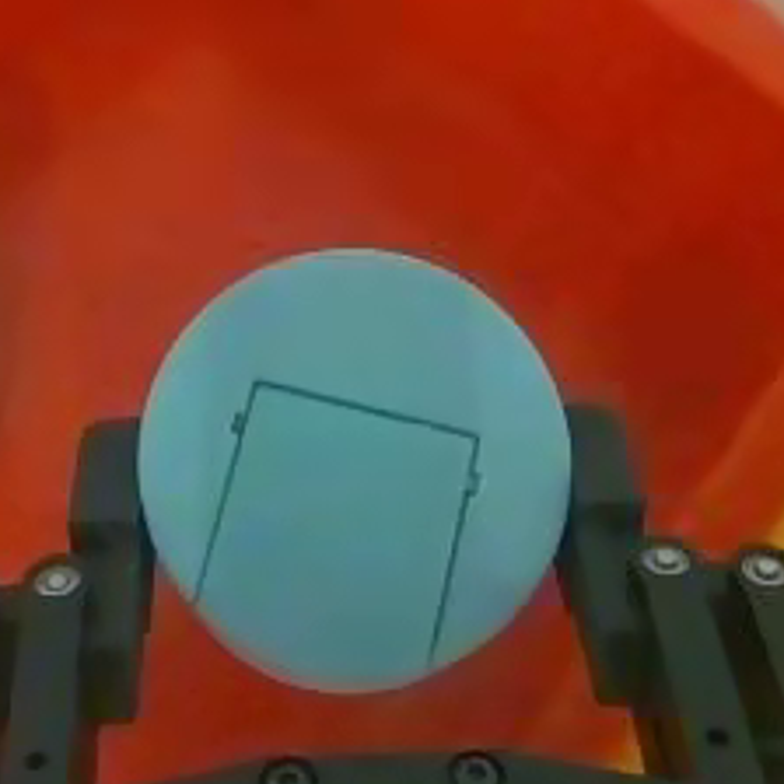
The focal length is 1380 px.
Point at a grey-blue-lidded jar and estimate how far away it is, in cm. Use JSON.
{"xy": [355, 439], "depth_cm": 15.8}
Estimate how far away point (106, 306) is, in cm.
28.7
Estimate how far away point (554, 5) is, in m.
0.27
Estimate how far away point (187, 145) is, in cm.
30.3
